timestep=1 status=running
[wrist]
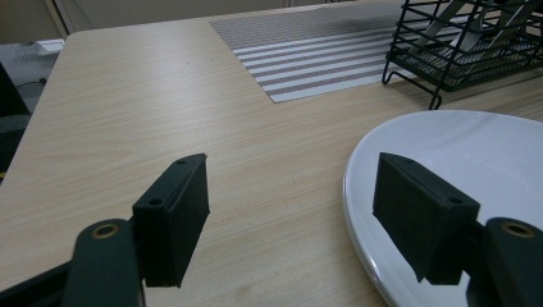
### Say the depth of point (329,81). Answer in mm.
307

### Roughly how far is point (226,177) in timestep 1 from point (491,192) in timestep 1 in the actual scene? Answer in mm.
178

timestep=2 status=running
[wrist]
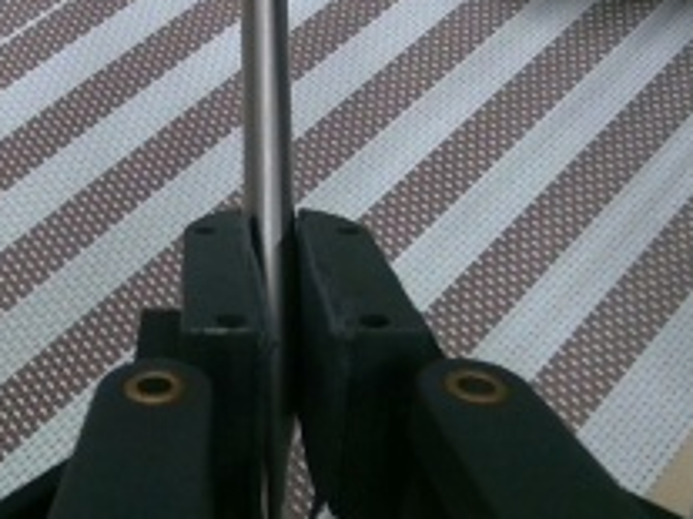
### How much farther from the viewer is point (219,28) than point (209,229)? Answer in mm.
76

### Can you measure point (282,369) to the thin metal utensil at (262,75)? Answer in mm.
42

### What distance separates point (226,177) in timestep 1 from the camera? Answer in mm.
197

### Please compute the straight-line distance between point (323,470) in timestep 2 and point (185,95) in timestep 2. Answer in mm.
106

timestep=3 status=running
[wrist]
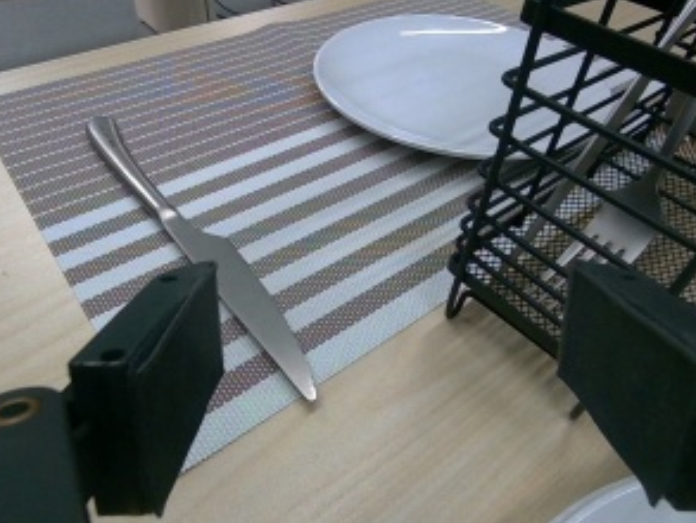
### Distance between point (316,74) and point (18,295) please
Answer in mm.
218

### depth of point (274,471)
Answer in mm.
177

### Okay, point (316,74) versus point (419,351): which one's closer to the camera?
point (419,351)

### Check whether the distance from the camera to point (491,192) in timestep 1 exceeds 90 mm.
Yep

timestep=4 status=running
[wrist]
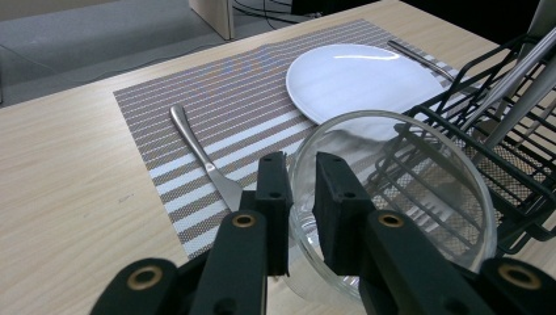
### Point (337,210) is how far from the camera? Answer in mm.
77

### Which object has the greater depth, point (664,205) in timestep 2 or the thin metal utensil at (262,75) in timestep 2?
point (664,205) in timestep 2

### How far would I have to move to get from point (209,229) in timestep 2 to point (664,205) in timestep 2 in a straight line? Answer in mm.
111

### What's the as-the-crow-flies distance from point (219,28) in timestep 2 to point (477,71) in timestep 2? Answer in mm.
62

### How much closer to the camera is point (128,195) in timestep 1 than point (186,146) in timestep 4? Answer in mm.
123

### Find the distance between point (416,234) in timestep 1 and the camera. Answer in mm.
78

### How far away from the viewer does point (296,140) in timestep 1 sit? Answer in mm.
229

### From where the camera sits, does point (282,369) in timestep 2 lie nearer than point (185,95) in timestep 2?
Yep

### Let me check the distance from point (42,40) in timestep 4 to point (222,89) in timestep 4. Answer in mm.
1926

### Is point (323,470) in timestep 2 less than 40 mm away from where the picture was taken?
Nope

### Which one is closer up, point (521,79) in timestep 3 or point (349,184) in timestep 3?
point (521,79) in timestep 3

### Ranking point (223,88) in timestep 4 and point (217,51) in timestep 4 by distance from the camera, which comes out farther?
point (217,51) in timestep 4

